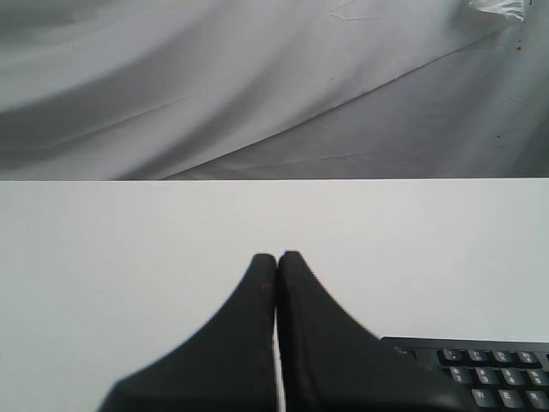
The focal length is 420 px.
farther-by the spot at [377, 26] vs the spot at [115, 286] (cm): 60.3
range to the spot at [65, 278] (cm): 43.4
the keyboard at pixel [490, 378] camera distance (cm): 29.7
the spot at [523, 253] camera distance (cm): 46.0
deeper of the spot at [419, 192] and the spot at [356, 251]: spot at [419, 192]
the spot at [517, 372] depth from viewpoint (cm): 30.0
